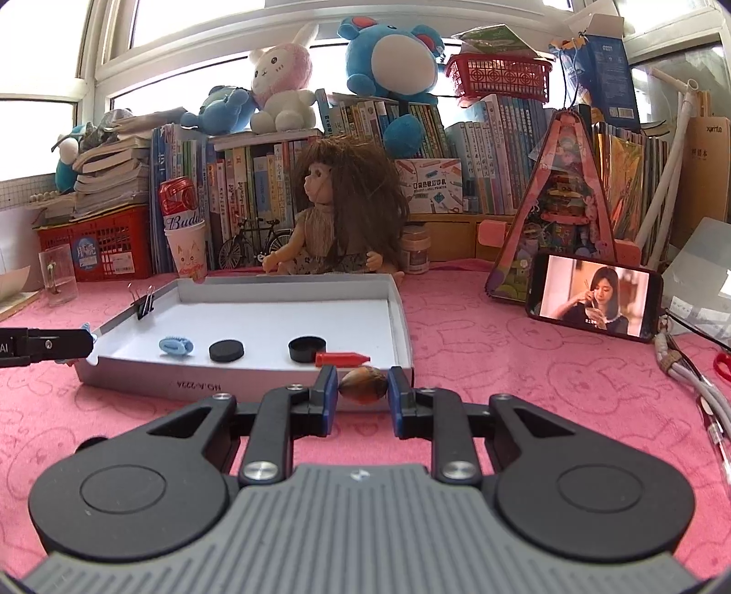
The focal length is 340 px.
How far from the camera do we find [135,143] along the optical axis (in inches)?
20.11

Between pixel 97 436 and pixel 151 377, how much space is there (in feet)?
0.219

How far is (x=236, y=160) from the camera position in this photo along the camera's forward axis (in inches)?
22.95

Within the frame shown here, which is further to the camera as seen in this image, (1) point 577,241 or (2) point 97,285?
(2) point 97,285

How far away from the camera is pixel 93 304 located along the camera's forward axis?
0.447m

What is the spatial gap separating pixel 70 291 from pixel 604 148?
1.035 meters

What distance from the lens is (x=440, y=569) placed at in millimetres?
34

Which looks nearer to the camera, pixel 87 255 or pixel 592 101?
pixel 592 101

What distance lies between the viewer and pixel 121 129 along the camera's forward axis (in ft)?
1.835

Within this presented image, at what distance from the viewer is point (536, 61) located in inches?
19.48

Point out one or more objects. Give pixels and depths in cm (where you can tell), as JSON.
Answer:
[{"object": "black binder clip", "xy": [144, 305], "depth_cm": 34.7}, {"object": "red crayon-like stick", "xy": [341, 357]}, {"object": "black cap", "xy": [307, 348], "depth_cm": 29.4}, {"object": "flat black disc", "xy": [226, 351], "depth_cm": 29.0}, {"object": "phone", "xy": [594, 301], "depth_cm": 31.7}]

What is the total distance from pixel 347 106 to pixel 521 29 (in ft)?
1.682

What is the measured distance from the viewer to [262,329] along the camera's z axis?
35.4 centimetres

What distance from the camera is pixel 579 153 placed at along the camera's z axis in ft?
1.022

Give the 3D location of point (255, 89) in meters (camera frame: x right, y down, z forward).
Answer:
(-0.228, -0.434, 0.616)

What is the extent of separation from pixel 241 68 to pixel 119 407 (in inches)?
31.85

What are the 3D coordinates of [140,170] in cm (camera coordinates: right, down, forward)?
(-42.5, -23.3, 52.8)
